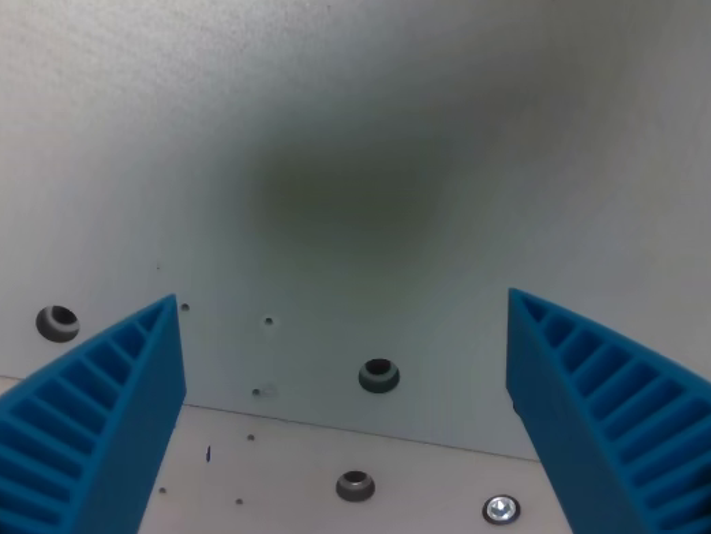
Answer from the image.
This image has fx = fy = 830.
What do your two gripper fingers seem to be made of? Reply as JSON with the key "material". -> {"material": "plastic"}
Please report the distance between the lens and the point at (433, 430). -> 38 centimetres
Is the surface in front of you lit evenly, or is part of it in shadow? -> Part is in shadow
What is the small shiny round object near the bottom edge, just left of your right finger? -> A metal screw
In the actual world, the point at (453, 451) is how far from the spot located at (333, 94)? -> 17 centimetres
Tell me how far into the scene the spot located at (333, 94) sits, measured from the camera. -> 31 centimetres
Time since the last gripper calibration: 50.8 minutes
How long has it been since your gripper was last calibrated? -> 50.8 minutes
